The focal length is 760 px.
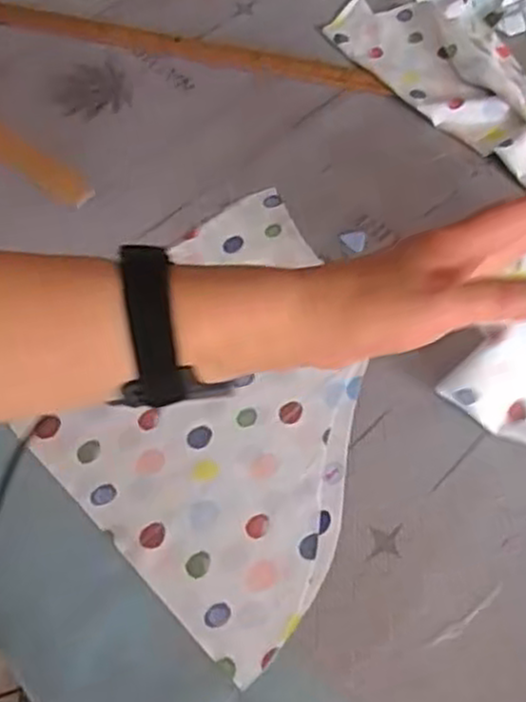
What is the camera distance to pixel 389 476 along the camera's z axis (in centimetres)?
56.0

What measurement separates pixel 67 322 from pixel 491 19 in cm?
72.4

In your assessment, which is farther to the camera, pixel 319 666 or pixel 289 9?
pixel 289 9

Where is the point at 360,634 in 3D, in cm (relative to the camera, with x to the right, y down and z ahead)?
(6.6, 18.9, 50.5)

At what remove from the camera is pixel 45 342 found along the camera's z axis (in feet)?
1.113

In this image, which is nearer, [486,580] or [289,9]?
[486,580]

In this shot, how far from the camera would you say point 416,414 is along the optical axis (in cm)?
57.9

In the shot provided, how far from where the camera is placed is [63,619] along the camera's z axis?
522mm

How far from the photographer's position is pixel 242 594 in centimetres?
52.5

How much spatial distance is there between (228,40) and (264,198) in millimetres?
230

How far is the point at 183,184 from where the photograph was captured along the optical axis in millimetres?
724

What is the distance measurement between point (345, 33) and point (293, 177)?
0.215 m

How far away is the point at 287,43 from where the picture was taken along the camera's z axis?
2.688ft

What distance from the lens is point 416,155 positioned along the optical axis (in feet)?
2.349

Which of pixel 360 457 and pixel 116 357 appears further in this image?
pixel 360 457

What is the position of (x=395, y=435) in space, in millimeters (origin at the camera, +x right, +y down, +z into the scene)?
(102, 64, 574)

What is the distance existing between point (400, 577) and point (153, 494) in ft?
0.616

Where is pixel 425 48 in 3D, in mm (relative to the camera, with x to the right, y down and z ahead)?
(176, -326, 801)

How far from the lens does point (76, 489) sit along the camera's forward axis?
1.878 ft

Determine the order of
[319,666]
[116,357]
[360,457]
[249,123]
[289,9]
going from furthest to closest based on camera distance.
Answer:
[289,9], [249,123], [360,457], [319,666], [116,357]

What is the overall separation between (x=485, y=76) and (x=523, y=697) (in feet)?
1.868

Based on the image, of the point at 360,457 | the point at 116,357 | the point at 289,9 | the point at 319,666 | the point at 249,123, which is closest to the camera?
the point at 116,357

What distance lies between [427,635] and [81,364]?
306 mm
